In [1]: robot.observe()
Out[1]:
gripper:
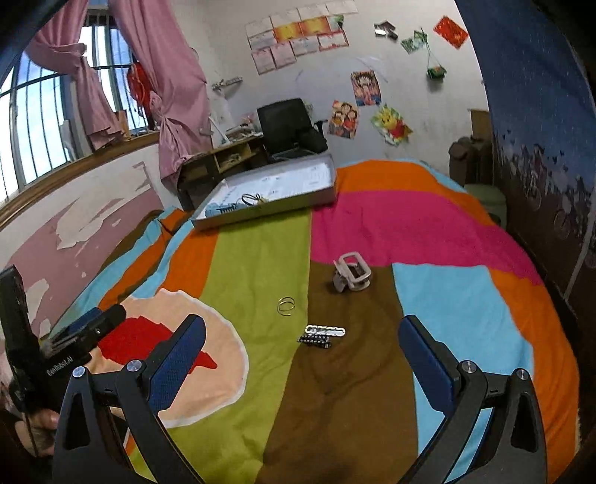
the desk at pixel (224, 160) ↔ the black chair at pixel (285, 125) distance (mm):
794
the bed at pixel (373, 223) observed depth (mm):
398
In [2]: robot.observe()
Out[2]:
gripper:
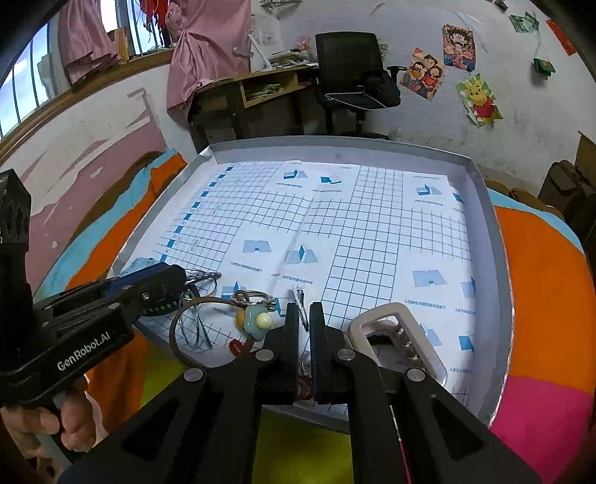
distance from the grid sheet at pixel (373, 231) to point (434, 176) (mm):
110
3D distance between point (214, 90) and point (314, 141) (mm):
828
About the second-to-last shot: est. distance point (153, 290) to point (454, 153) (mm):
1616
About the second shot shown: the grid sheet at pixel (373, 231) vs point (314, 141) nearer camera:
grid sheet at pixel (373, 231)
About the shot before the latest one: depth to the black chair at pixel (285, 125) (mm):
1828
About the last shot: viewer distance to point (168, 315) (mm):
158
